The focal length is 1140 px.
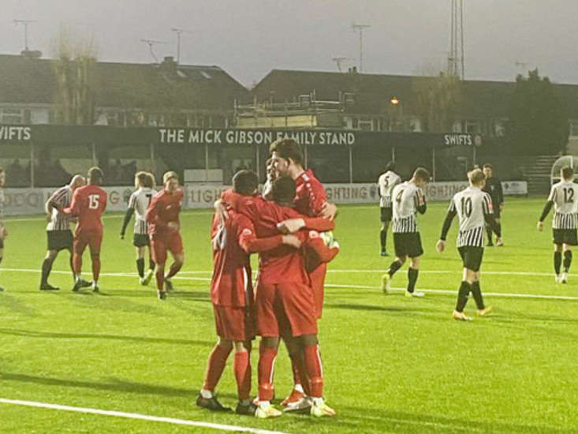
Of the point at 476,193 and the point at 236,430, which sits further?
the point at 476,193

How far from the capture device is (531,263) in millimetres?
25186

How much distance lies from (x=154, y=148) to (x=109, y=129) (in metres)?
3.09

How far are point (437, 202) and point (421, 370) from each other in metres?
53.1

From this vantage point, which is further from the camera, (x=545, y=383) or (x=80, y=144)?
(x=80, y=144)

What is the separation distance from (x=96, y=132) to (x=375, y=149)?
18.4 metres

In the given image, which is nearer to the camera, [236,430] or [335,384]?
[236,430]

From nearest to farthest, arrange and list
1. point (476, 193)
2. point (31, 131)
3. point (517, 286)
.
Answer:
point (476, 193), point (517, 286), point (31, 131)

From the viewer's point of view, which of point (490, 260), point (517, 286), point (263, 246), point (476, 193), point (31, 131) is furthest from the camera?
point (31, 131)

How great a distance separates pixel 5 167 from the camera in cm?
5572

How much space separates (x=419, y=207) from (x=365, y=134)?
1947 inches

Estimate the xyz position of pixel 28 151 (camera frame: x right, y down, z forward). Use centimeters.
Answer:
(-1304, -326, 5735)

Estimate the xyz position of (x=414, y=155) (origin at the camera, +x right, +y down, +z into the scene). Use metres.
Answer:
(7.84, -3.87, 71.56)

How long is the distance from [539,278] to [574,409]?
12177 mm

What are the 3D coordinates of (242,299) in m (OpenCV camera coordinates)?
(-0.39, 0.68, 9.51)

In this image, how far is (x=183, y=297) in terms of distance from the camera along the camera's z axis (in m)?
19.4

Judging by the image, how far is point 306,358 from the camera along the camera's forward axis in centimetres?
949

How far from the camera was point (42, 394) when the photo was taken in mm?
10923

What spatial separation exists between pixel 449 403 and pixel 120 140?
5121 centimetres

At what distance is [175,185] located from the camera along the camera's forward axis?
18.9 meters

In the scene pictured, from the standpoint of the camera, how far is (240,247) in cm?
954

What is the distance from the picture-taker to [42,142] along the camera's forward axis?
188 feet

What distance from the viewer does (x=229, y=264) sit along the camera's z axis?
377 inches
